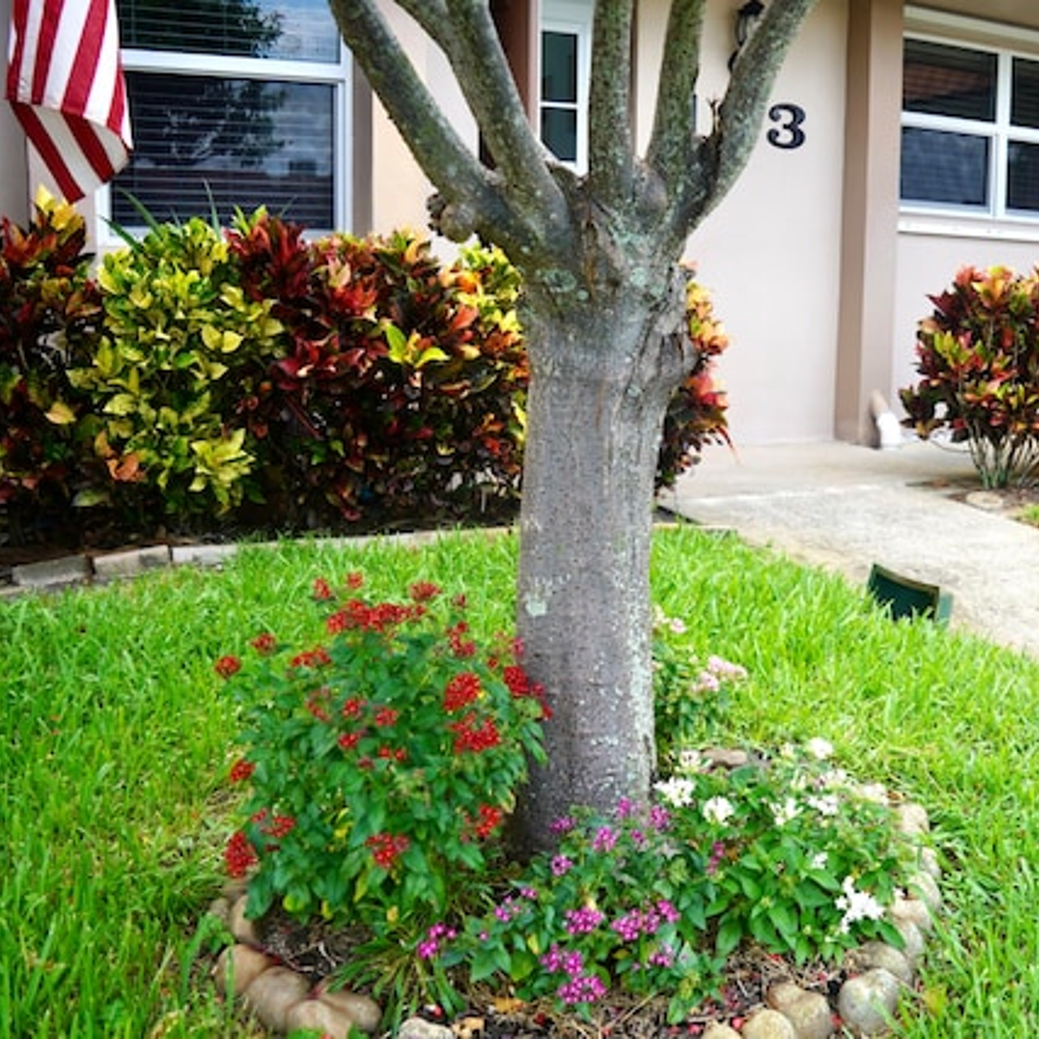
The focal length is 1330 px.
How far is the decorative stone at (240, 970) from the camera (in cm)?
240.8
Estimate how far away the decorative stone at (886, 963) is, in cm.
257.4
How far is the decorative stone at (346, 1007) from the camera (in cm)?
230.5
